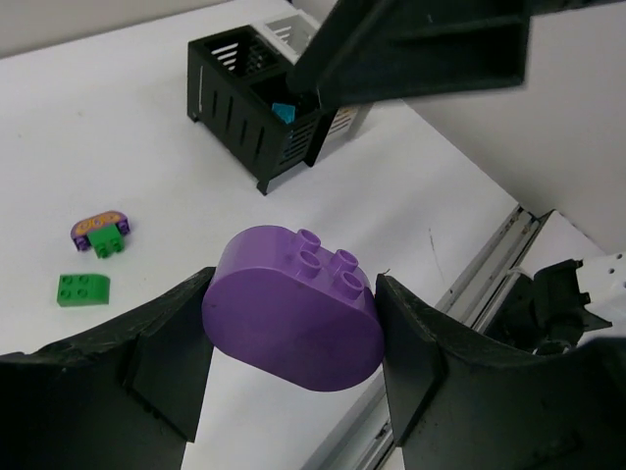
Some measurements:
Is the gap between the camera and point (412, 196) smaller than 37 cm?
no

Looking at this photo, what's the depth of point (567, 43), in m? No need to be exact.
Somewhere near 0.58 m.

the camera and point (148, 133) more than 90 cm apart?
no

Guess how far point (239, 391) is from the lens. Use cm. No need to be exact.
43 cm, roughly.

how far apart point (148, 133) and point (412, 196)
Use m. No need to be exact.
Straight line: 0.43 m.

